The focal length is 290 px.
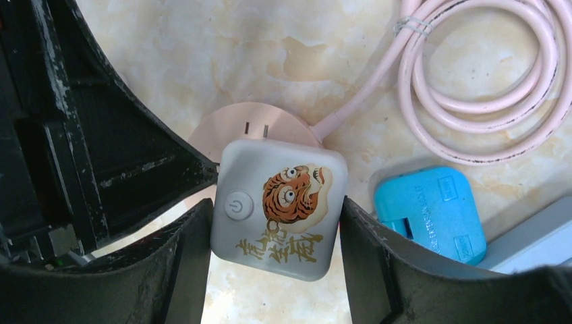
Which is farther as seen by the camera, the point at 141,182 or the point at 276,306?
the point at 276,306

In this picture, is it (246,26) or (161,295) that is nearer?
(161,295)

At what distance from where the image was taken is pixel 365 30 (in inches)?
7.56

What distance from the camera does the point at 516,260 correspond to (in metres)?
0.16

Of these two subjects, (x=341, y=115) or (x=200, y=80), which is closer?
(x=341, y=115)

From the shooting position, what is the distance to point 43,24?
0.09 m

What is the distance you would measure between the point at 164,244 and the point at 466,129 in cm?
18.1

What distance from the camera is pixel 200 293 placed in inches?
4.52

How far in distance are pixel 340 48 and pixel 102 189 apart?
0.16 meters

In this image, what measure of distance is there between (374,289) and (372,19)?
6.70 inches

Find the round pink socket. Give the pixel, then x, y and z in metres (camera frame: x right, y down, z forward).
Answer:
(233, 128), at (-0.035, -0.023, 0.190)

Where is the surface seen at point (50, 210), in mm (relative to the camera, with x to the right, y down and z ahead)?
(-82, 16, 100)

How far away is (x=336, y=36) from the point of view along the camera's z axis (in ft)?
0.64

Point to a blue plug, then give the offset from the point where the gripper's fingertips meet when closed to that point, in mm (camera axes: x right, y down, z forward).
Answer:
(432,212), offset (93, 10, 29)

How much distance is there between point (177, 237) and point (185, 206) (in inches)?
5.93

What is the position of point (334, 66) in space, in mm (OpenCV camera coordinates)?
(33, -66, 199)

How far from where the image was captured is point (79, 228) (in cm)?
10.3

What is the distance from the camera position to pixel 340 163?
0.12 m

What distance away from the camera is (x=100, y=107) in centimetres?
11.3
